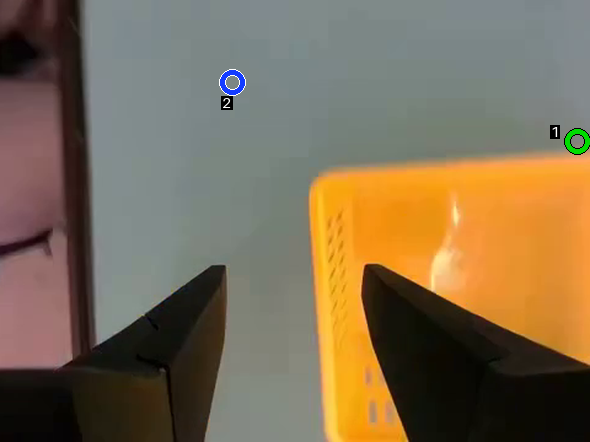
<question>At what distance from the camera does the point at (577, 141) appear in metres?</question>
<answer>about 0.192 m</answer>
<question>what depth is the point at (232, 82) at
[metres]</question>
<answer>about 0.205 m</answer>
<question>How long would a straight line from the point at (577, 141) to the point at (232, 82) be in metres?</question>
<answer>about 0.166 m</answer>
